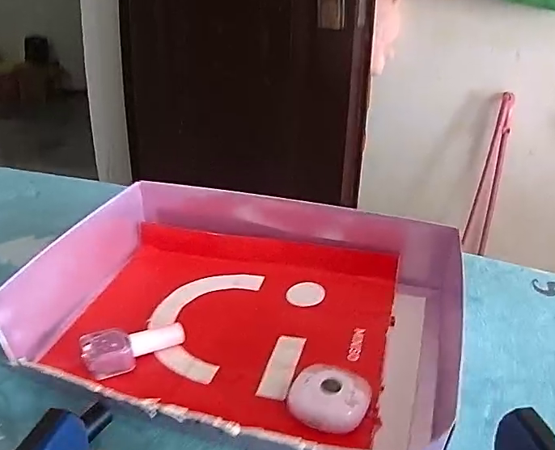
Query: Can you measure the spot at pixel column 59, row 92 to the spot at pixel column 533, row 110? [mm] A rough figure will do.
Result: 3914
Query: From this vantage point, how far off is the spot at pixel column 399, row 101? [mm] A rough figure will do.
Result: 1308
Query: Distance from the spot at pixel column 399, row 101 to the spot at pixel column 286, row 329? [mm] A rough figure will do.
Result: 1059
Query: The spot at pixel column 323, row 220 closer than 700 mm to the lens? Reply YES or NO.
Result: YES
Query: From the camera's point of view, is the spot at pixel column 2, row 97 or the spot at pixel column 286, row 329 farther away?
Result: spot at pixel column 2, row 97
